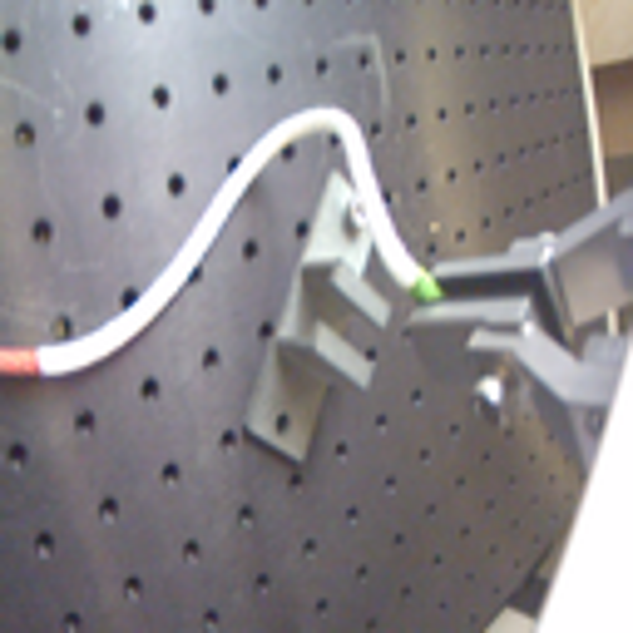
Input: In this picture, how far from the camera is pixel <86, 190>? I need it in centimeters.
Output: 16.0 cm.
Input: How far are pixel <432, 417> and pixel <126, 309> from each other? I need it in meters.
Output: 0.159 m.
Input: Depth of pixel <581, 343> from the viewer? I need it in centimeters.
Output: 36.8 cm.
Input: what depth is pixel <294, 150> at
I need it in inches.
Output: 8.3 in.
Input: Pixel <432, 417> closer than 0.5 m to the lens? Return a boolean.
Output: True
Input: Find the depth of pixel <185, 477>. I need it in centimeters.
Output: 18.6 cm.
